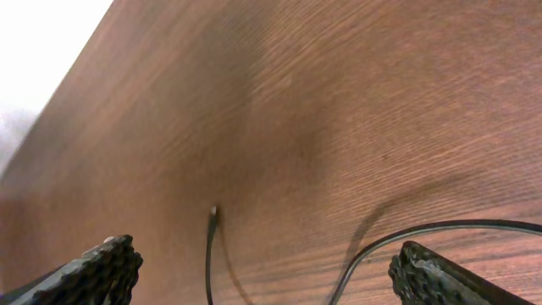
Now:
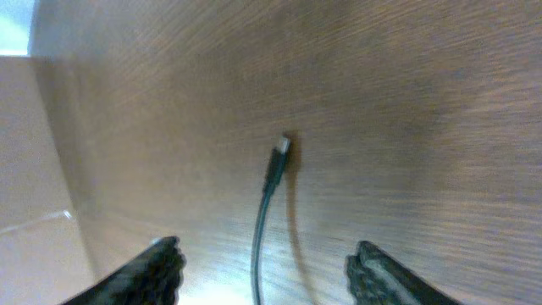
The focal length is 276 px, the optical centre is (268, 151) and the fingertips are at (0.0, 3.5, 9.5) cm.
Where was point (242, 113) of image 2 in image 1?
[185, 201]
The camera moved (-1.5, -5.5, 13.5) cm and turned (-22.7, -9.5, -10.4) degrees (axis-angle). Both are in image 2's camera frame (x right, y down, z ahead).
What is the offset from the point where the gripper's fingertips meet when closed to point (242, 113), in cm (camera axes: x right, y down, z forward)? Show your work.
Same point in image 1: (185, 201)
Lens distortion: small
Without the rotation = (185, 201) rotated by (22.7, 9.5, 10.4) degrees = (235, 79)
Shift in y = 79 - 113 = -34 px
Pixels from centre = 79 - 151 = -72 px
Depth = (focal length * move down - pixels from centre * move ahead) / shift = (276 * (-5.5) - (-72) * 13.5) / (-34) = (-1518 - (-972)) / (-34) = -546 / (-34) = 16.1 cm
Right of the camera = (x - centre x) * depth / focal length = (242 - 268) * 16.1 / 276 = -1.5 cm
Down from the camera = (y - centre y) * depth / focal length = (113 - 151) * 16.1 / 276 = -2.2 cm
From the fingertips = (right, down, depth) - fingertips = (-1.5, -2.2, 16.1) - (0.0, 3.5, 9.5) = (-1.5, -5.7, 6.6) cm
If I closed now, would that point be between the fingertips? no
